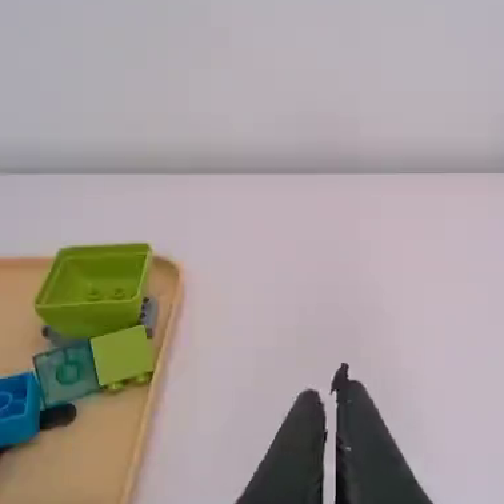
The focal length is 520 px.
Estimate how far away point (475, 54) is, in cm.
53.6
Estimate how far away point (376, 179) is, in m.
0.562
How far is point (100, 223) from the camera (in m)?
0.481
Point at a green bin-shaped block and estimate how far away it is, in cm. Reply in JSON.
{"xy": [95, 283], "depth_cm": 36.8}
